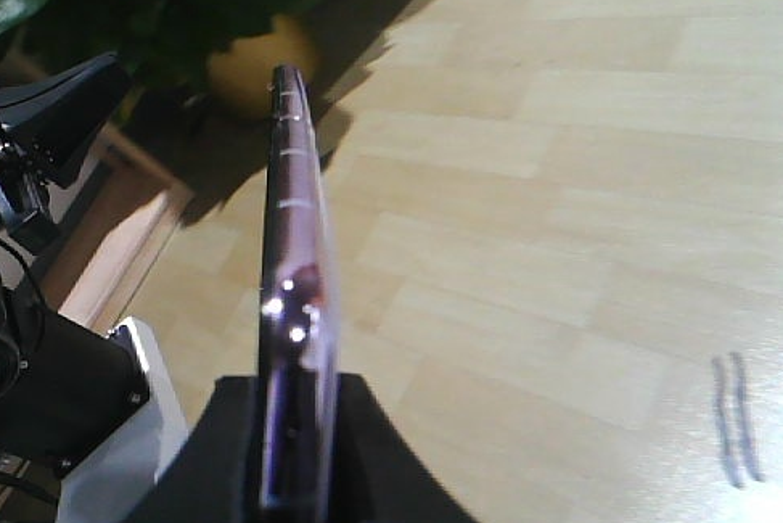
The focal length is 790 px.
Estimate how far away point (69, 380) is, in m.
0.585
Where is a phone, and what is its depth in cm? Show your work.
Pixel: (298, 382)
Opposite edges: (259, 356), (336, 357)
Span in the image = sqrt((336 - 259)^2 + (357 - 356)^2) = 77 px
Physical span ≈ 1.1 cm
Distance from the camera = focal length * physical span / span in the image = 790 * 1.1 / 77 = 11.3 cm
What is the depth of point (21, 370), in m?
0.524
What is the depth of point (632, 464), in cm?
92.5
